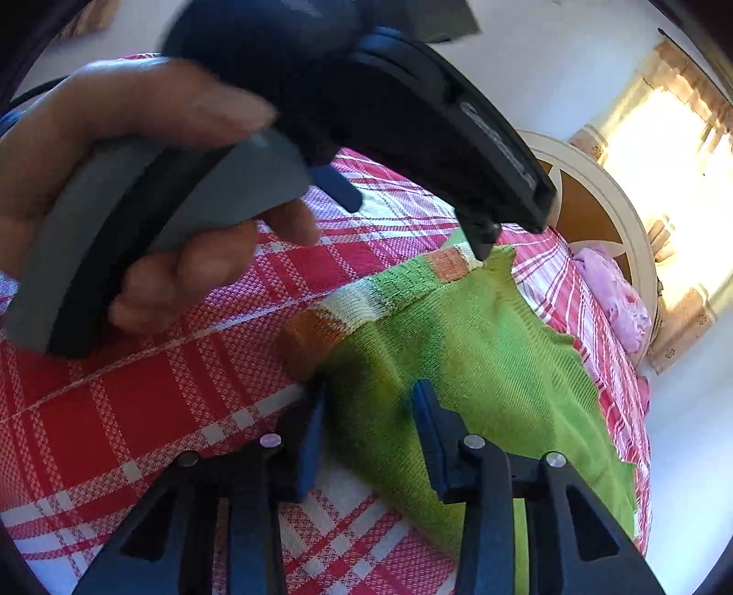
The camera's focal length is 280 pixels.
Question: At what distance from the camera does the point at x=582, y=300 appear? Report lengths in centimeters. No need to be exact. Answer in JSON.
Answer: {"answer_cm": 64}

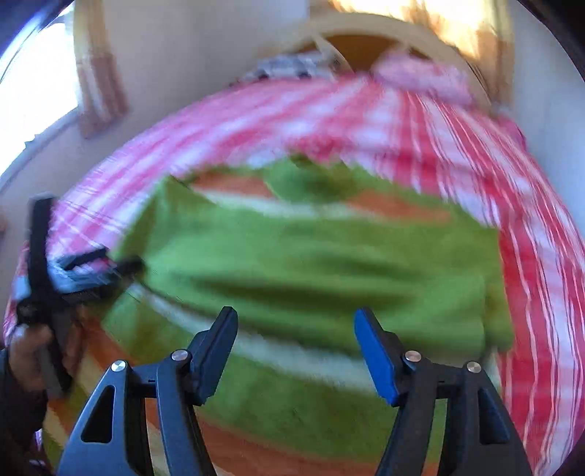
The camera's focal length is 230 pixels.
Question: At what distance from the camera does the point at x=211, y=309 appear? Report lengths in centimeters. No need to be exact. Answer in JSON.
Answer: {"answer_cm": 15}

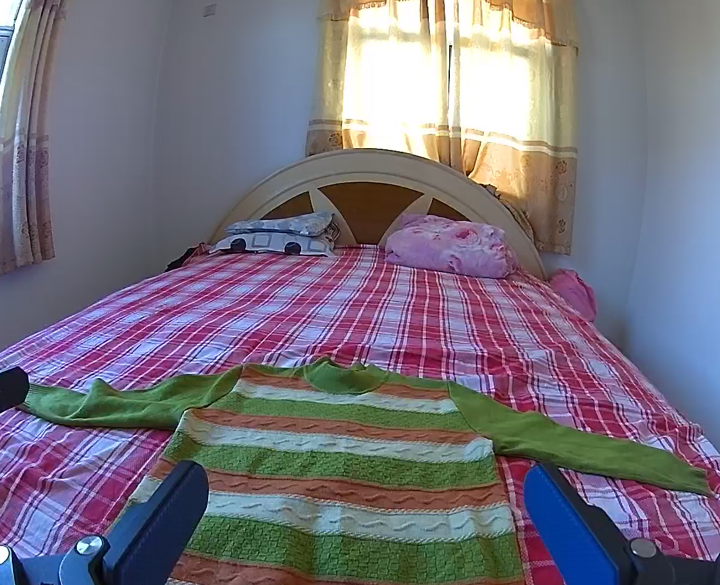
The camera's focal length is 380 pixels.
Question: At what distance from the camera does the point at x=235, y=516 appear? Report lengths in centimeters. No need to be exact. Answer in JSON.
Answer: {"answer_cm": 31}

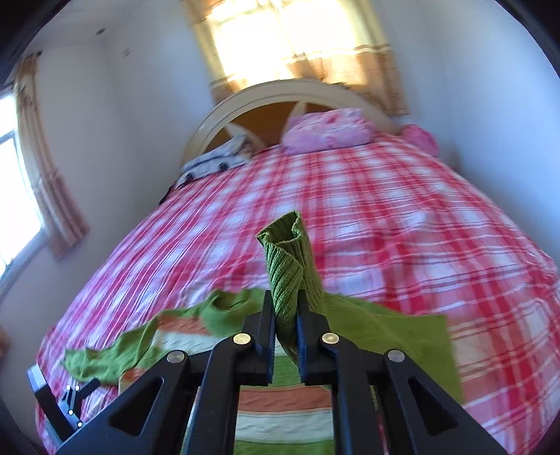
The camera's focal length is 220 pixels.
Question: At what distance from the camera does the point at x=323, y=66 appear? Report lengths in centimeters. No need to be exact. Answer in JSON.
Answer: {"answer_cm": 120}

